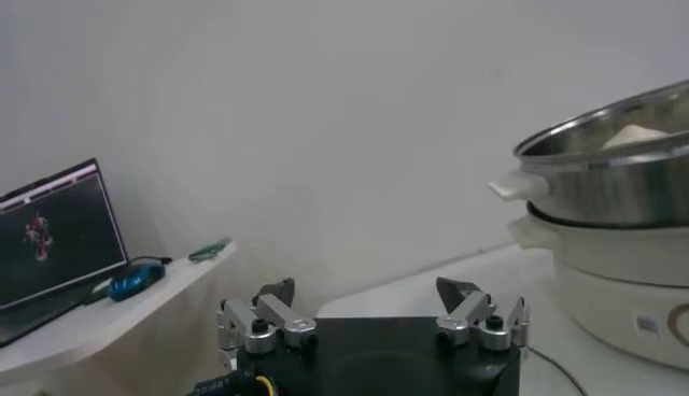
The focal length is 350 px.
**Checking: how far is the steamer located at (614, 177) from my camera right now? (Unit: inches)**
11

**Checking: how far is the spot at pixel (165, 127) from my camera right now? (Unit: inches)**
30

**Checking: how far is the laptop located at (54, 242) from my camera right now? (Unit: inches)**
29

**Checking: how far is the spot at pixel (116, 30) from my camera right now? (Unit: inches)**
29

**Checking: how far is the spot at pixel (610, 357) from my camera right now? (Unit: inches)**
14

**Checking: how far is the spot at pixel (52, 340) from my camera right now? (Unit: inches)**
16

